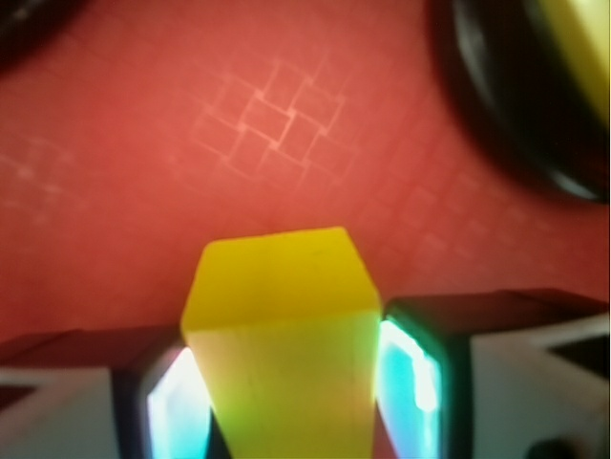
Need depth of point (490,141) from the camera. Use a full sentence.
The distance from the camera to point (490,141) is 8.1 cm.
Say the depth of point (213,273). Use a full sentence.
In this image, the depth of point (213,273) is roughly 6.4 cm.
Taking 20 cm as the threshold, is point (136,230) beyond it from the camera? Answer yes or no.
no
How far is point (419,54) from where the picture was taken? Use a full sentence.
The estimated depth of point (419,54) from the camera is 7.8 cm.
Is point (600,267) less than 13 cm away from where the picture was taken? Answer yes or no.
yes
